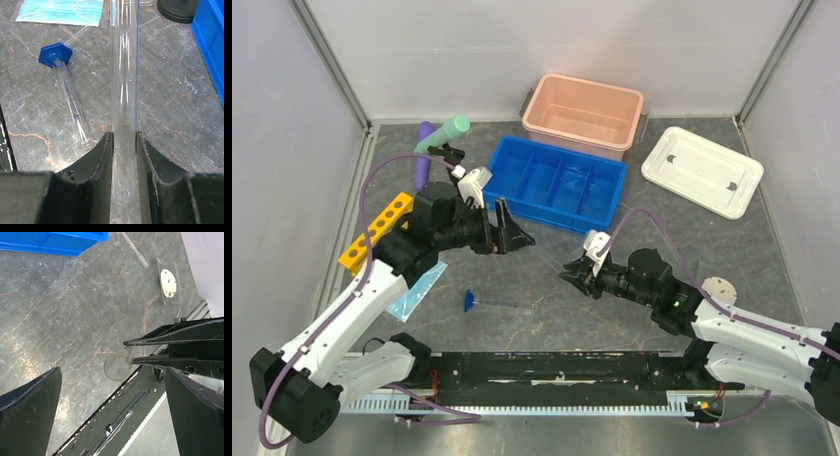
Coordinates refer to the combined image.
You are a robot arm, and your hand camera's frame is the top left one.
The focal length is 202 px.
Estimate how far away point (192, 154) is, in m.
0.294
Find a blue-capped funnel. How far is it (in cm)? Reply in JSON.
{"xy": [56, 53], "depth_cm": 32.6}
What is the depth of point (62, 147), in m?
0.296
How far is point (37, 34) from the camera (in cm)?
39.6
